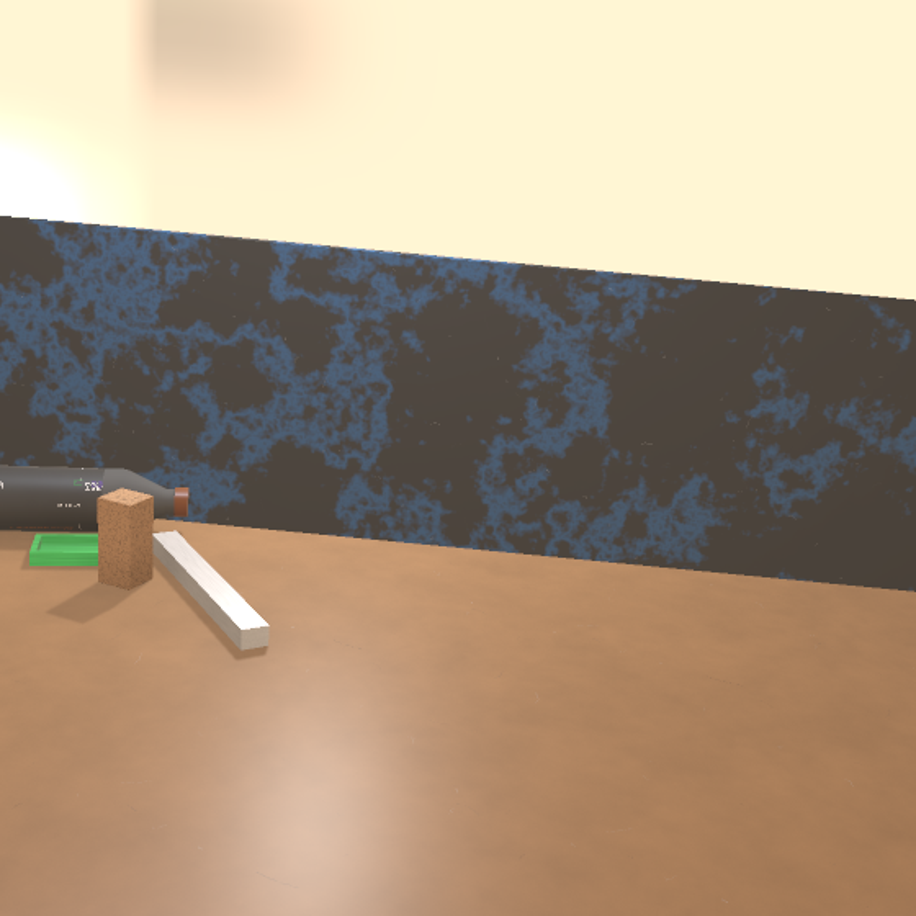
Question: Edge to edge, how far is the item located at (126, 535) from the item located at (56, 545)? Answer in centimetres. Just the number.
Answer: 1.1

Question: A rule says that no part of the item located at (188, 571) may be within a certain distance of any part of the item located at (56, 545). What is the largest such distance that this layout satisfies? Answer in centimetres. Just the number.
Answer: 2.4

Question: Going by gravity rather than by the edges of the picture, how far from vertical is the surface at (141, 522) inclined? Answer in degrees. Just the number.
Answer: 0

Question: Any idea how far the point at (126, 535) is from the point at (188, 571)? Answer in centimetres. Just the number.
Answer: 6.4

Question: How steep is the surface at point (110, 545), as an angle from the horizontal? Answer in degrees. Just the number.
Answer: 90

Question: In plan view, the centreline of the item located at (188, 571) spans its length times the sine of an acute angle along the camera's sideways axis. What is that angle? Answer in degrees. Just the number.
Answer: 33

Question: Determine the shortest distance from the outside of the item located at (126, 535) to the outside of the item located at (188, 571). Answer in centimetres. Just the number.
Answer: 2.0

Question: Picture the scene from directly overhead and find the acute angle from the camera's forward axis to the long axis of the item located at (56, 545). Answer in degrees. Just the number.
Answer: 77

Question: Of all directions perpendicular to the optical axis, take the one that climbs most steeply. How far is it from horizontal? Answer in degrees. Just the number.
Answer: 73

